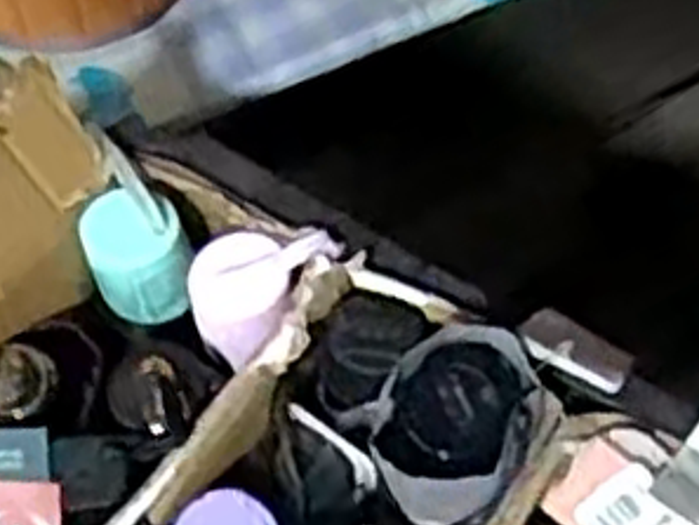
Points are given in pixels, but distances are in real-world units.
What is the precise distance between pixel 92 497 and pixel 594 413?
18.5cm

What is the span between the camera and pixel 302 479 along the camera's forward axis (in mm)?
529

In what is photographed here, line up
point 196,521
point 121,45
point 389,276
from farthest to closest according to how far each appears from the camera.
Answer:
point 121,45, point 389,276, point 196,521

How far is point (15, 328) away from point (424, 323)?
6.49 inches

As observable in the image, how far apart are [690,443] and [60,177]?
26.1 cm

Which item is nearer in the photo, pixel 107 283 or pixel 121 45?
pixel 107 283

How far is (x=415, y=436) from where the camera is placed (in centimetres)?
49.2

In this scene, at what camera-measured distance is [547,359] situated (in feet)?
1.68

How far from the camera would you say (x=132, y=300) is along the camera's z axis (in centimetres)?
56.2

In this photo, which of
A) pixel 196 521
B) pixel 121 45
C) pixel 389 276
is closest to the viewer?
pixel 196 521

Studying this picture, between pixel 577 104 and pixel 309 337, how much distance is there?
78.5 centimetres

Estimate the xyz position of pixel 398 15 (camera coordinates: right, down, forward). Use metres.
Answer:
(0.027, -0.134, 0.765)

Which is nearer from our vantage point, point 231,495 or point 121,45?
point 231,495

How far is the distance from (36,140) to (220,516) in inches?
6.57

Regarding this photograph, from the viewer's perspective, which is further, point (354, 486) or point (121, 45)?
point (121, 45)

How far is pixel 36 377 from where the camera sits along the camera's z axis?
55.4 cm

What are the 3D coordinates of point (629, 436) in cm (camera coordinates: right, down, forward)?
(9.8, 6.1, 50.4)

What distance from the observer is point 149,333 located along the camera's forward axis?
1.902 feet

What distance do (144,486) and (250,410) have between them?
0.153ft

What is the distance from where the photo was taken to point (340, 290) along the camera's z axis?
54.0cm

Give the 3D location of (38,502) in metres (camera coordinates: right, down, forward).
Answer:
(-0.113, 0.087, 0.509)

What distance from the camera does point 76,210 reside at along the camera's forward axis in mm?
564

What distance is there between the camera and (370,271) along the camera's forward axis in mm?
544
